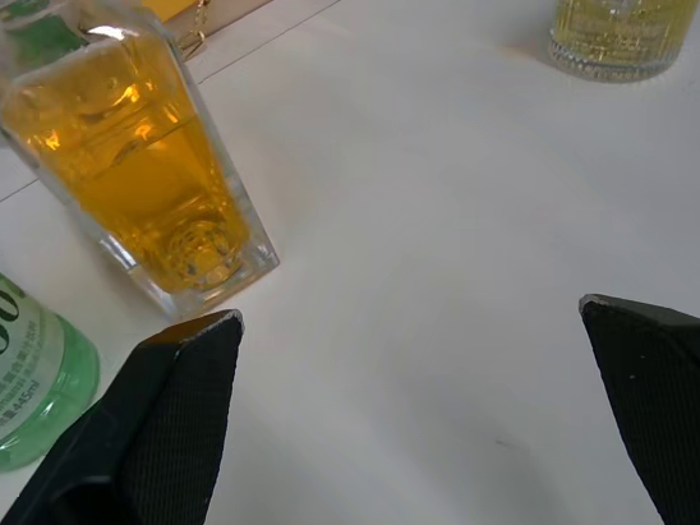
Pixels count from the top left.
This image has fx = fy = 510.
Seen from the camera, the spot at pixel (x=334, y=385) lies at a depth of 18cm.
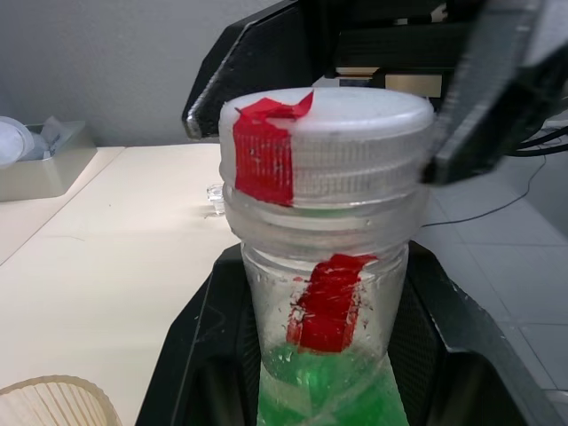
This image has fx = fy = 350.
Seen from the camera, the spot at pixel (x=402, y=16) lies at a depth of 9cm.
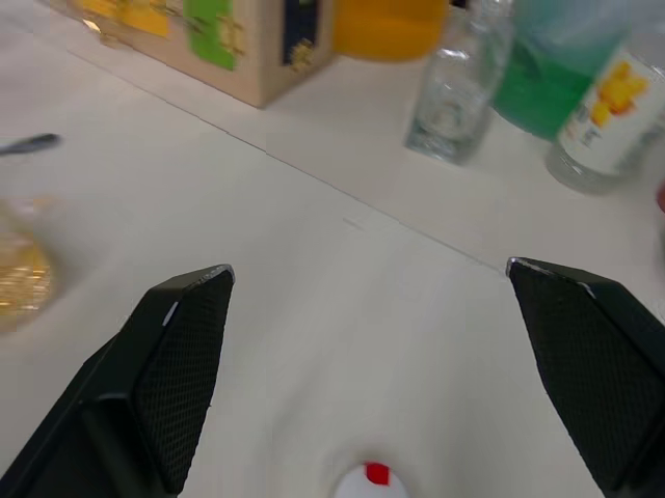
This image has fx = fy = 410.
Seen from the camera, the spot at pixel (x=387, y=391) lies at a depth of 21cm.
